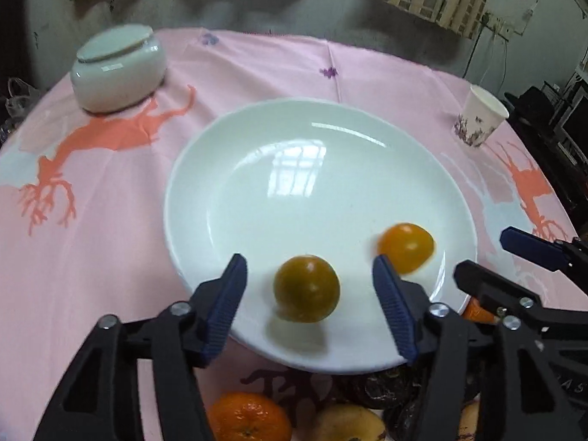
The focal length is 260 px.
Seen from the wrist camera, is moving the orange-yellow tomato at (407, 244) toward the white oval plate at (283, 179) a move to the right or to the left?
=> left
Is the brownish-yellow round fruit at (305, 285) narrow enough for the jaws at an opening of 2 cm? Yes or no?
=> no
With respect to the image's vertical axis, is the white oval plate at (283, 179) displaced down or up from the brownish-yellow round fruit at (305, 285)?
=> up
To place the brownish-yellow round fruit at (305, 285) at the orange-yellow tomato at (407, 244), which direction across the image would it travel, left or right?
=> right
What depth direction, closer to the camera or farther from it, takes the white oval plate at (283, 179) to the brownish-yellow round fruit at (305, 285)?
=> closer
